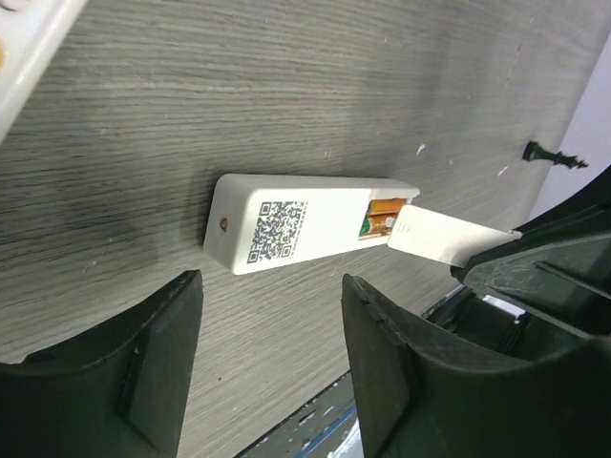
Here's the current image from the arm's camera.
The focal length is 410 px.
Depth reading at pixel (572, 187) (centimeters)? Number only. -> 69.8
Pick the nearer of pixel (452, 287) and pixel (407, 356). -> pixel (407, 356)
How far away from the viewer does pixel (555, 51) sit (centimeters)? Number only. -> 44.3
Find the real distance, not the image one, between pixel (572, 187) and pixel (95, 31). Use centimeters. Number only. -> 76.9
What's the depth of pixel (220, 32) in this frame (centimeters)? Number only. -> 13.4
